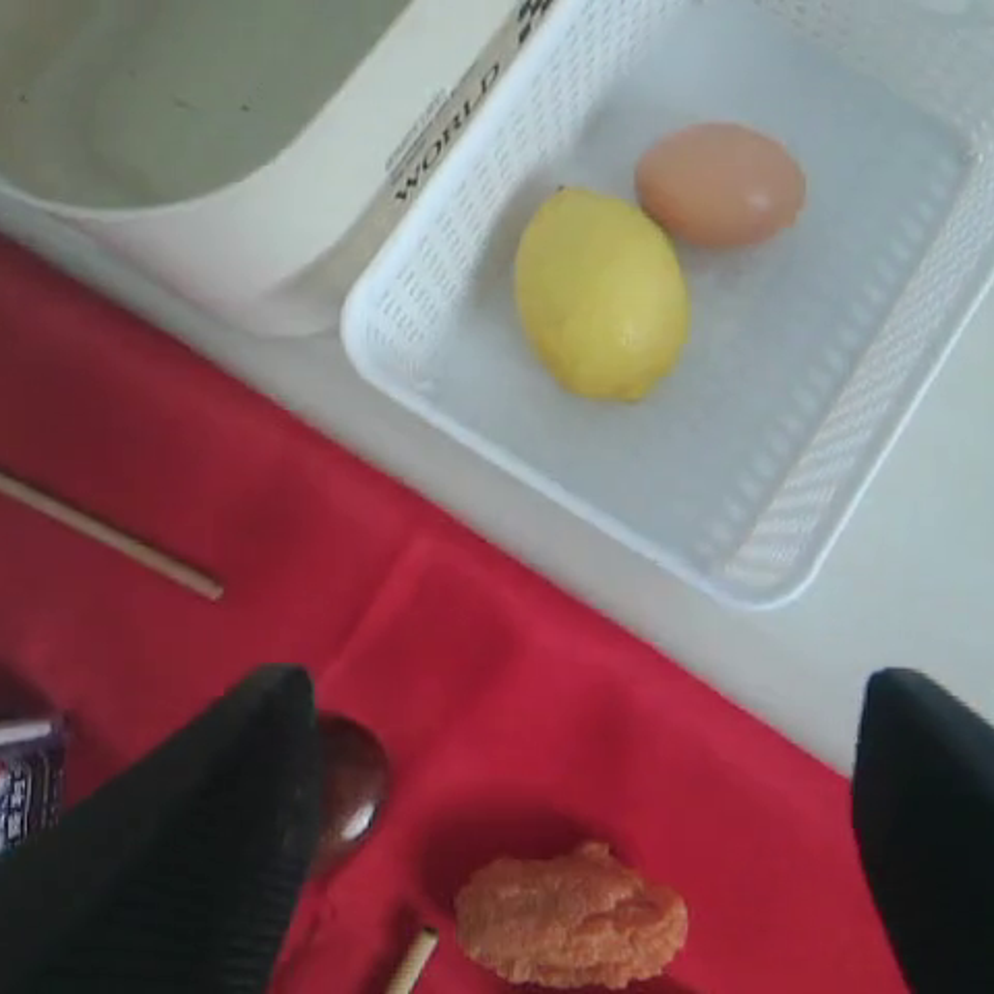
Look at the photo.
- gripper-frame up/down to the lemon: up 0.5 in
- distance from fingertips to the egg: 9.9 in
- the lemon forward distance from tips along the gripper's pointing direction: 8.3 in
